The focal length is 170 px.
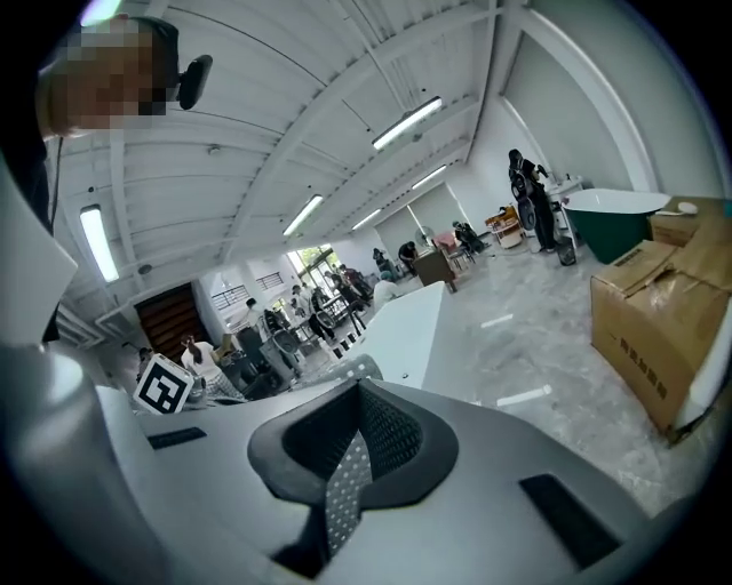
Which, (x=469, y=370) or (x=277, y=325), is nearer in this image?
(x=469, y=370)

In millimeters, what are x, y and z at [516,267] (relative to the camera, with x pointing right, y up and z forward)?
(2267, 395, 2058)

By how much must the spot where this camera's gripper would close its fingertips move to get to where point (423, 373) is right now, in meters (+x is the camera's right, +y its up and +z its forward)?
(0.253, -0.265, 0.540)

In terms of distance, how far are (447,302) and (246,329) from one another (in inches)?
142.46

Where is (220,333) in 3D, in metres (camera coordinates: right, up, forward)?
(-2.854, -0.771, 2.865)

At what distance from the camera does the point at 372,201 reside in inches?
175.09

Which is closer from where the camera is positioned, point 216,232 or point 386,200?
point 216,232

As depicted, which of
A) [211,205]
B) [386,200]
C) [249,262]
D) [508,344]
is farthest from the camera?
[386,200]

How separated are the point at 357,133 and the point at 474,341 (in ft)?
10.042

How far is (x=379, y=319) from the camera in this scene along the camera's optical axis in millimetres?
1667

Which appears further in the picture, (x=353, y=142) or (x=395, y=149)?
(x=395, y=149)

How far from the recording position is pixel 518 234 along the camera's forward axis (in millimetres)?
2716

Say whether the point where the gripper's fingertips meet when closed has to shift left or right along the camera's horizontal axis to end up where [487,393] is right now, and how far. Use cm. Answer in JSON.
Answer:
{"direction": "right", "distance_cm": 78.6}

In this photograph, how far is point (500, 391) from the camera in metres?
0.813

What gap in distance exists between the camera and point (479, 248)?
3.867 meters

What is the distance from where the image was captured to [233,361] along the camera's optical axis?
7.296 ft

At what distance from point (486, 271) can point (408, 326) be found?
2.447 metres

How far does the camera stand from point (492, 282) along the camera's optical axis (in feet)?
7.055

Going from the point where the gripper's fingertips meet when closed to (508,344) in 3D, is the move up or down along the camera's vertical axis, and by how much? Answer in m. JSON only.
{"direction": "down", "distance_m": 0.335}

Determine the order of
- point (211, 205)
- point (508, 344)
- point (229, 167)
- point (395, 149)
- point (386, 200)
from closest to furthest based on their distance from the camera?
point (508, 344), point (229, 167), point (211, 205), point (395, 149), point (386, 200)

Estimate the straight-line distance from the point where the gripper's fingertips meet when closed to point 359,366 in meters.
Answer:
0.247

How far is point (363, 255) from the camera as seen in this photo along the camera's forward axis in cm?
482.7

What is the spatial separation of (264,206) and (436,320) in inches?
120.83

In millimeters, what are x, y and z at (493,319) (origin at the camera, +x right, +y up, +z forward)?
(1289, -245, 1470)

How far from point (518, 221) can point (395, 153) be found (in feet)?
9.092

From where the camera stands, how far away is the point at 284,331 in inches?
109.12

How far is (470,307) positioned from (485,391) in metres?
1.276
